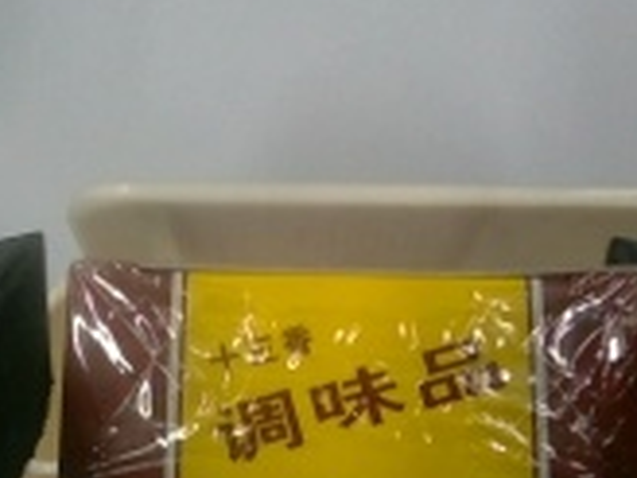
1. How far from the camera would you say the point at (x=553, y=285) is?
8.1 centimetres
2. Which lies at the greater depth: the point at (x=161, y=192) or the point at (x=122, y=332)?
The point at (x=161, y=192)
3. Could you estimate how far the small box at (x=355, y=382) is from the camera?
8.4 centimetres
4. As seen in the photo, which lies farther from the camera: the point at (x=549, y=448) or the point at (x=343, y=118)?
The point at (x=343, y=118)
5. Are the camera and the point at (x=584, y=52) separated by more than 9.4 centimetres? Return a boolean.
True
